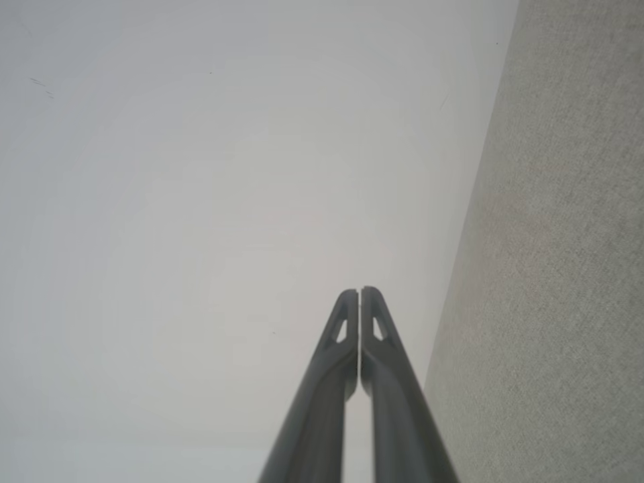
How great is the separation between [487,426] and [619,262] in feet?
0.718

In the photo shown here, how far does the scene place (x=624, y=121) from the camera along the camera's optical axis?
0.477 ft

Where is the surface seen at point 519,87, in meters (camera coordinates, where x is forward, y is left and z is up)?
(0.261, -0.166, 0.130)

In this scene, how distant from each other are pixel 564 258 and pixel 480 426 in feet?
0.689

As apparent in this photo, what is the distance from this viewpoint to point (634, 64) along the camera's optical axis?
139 millimetres

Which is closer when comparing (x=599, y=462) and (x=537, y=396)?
(x=599, y=462)

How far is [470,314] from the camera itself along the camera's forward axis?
0.346 m

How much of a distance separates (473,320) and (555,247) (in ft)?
0.525

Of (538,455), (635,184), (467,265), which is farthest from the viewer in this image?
(467,265)

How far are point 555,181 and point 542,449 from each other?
0.592ft

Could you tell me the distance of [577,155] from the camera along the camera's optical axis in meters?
0.179

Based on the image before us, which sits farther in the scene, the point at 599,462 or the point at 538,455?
the point at 538,455

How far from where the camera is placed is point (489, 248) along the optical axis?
0.302 m

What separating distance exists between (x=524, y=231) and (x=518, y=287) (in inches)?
1.72

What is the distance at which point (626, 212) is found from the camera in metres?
0.144

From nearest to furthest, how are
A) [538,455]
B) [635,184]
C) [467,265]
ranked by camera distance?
[635,184] → [538,455] → [467,265]

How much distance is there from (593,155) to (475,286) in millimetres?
193

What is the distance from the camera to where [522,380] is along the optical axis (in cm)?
23.0

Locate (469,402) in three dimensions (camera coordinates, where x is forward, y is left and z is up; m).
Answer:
(0.340, -0.159, -0.173)

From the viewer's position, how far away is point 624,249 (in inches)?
5.69

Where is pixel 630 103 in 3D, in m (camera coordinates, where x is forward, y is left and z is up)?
(0.142, -0.149, 0.067)

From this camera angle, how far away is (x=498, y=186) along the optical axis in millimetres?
292

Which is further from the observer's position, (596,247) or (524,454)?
(524,454)
